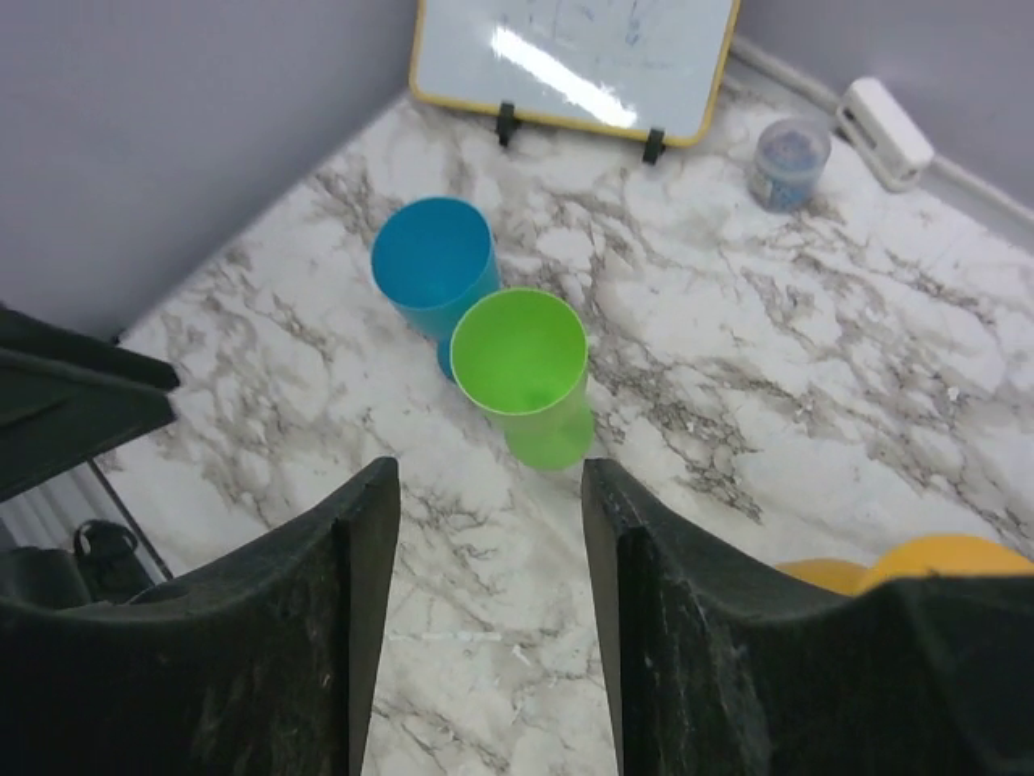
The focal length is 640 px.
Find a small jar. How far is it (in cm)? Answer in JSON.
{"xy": [792, 152], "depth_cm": 53.1}
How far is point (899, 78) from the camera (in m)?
0.55
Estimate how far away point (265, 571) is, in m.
0.08
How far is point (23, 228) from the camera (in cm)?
53.7
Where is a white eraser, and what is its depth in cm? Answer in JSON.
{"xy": [874, 122], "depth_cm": 54.8}
